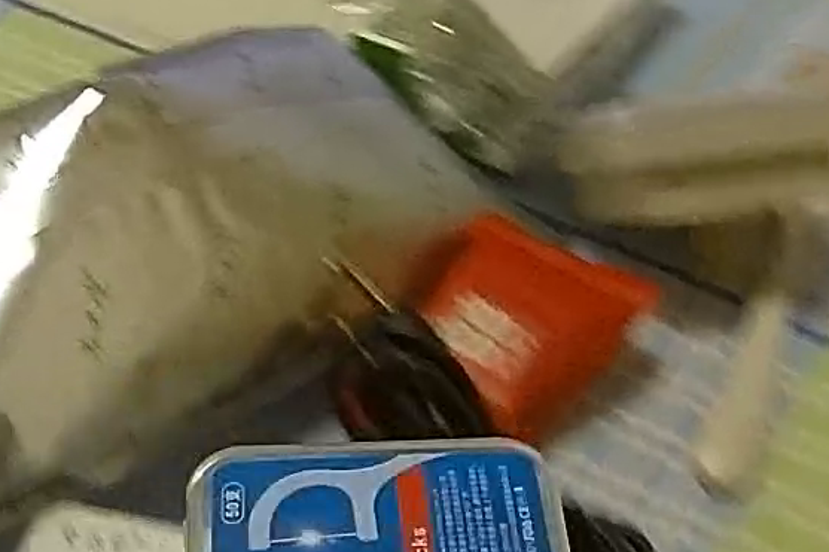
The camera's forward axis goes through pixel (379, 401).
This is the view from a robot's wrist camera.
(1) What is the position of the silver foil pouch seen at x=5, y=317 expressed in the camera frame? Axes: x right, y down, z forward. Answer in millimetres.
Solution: (-72, -17, 199)
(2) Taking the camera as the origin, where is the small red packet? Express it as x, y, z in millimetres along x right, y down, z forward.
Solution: (31, -20, 240)
